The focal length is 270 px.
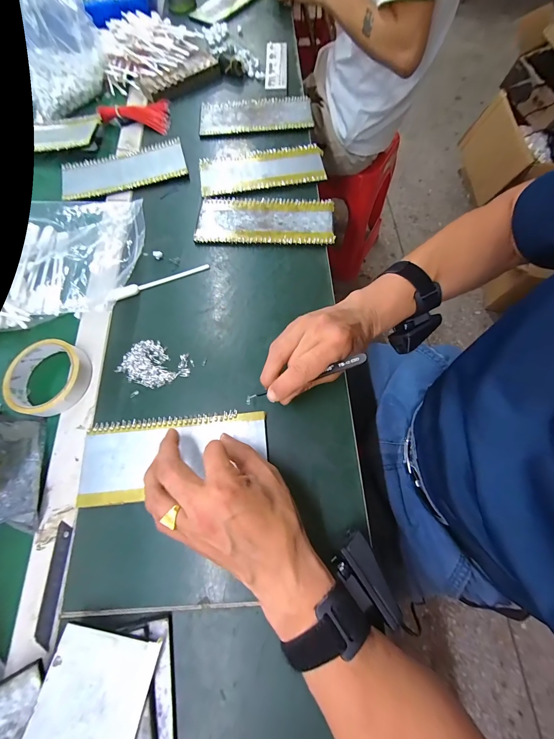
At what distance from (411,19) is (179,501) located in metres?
0.920

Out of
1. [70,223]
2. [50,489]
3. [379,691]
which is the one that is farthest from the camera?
[70,223]

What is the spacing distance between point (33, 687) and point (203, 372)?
29.8 cm

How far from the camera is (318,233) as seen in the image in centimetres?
39.3

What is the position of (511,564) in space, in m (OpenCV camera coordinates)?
(0.201, 0.168, 0.235)

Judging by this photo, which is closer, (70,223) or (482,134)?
(70,223)

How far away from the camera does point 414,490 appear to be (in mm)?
423

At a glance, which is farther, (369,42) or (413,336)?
(369,42)

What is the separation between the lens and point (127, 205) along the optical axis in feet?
1.382

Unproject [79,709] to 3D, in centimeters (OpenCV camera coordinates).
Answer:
(-15.7, 27.0, 21.8)

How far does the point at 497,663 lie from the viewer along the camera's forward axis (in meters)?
0.773

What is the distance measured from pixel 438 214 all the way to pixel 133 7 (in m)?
1.388

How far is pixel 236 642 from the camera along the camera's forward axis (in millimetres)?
245

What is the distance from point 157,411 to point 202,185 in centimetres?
36.0

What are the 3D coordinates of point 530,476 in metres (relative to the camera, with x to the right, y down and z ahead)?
(0.208, 0.088, 0.225)

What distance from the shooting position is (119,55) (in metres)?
0.510

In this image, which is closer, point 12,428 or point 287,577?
point 287,577

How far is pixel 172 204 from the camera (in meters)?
0.429

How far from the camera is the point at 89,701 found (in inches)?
8.68

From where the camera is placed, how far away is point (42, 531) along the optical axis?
280 millimetres

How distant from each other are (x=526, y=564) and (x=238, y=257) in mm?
446

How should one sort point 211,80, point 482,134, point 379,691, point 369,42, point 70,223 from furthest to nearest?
point 482,134 → point 369,42 → point 211,80 → point 70,223 → point 379,691
